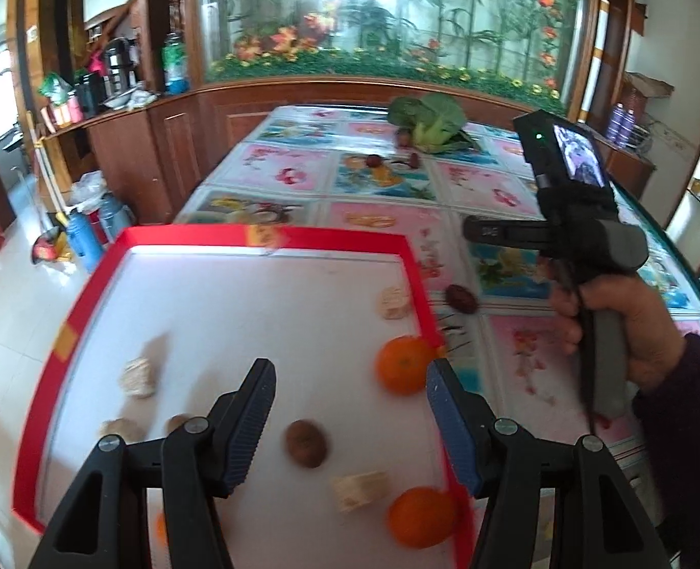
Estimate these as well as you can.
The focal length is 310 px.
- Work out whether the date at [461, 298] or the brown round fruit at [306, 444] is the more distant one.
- The date.
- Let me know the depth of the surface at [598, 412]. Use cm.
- 15.5 cm.
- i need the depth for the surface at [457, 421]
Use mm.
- 80 mm.
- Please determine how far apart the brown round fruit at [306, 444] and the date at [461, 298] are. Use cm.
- 16.1 cm.
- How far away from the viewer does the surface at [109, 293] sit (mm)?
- 211 mm.
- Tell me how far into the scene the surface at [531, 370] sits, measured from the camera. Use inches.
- 8.0 in.
